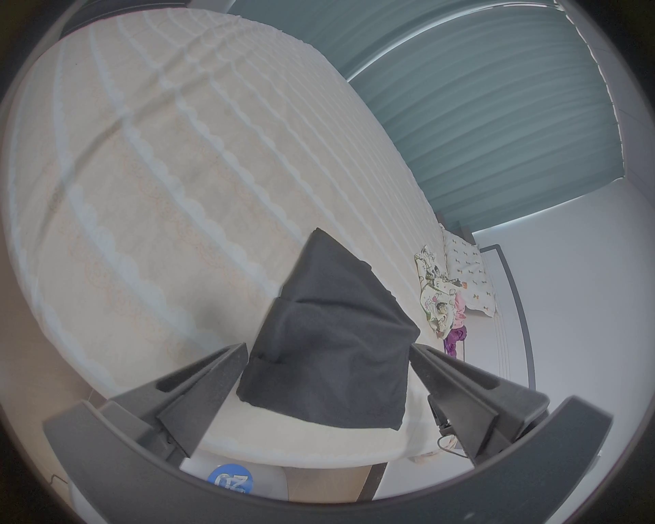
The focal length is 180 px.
### Which is nearer in depth, the point at (421, 212) or the point at (238, 389)? Format: JSON
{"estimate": "point at (238, 389)"}

### Which is the more faraway one, the point at (354, 359) or the point at (203, 292)? Format: JSON
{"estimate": "point at (354, 359)"}

### please estimate depth for the point at (423, 278)
[metres] Format: JSON
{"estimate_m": 0.522}

### Need depth of the point at (279, 184) from the camera. [metres] Format: JSON
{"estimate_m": 0.220}

### The point at (473, 342) is how far from the point at (203, 292)? [metres] Format: JSON
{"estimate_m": 1.373}

### Give the 3D distance separating the point at (421, 212) and the point at (423, 278). [metres] Format: JSON
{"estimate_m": 0.520}

